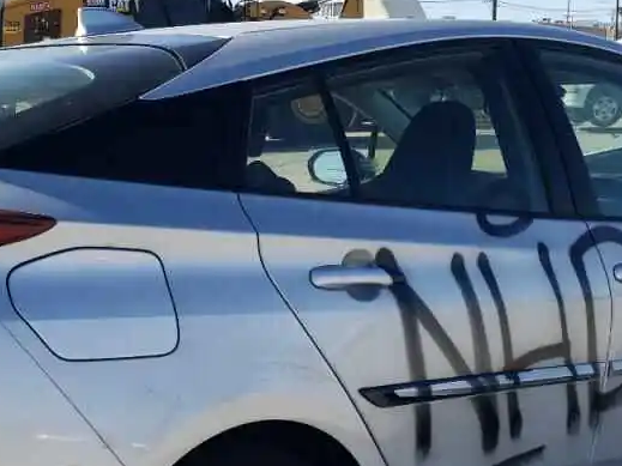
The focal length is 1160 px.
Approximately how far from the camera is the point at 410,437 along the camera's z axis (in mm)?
2722

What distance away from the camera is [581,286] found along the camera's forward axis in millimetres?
3128

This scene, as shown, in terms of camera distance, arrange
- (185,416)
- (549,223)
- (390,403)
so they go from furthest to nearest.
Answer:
1. (549,223)
2. (390,403)
3. (185,416)

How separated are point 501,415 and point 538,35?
1117 mm

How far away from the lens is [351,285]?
2604 mm

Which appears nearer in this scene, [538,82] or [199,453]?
[199,453]

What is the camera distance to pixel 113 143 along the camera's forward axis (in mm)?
2374

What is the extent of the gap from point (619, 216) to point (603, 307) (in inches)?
12.7

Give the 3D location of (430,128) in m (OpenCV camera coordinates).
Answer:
(0.31, -0.26, 3.06)

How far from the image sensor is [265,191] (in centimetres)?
257

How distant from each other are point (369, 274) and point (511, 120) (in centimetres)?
81

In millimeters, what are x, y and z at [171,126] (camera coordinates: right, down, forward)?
(-295, -223, 2479)

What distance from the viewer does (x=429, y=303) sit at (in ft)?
9.02

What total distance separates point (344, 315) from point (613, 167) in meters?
1.30

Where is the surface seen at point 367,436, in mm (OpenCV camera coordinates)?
(129, 464, 2619)

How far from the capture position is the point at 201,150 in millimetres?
2504

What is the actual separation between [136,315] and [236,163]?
0.50m

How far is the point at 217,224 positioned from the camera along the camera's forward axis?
2.42 metres

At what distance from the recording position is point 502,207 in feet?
10.1

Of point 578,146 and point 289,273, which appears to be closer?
point 289,273

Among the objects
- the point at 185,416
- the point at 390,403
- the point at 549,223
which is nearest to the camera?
the point at 185,416

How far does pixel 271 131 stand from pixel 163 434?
80 centimetres
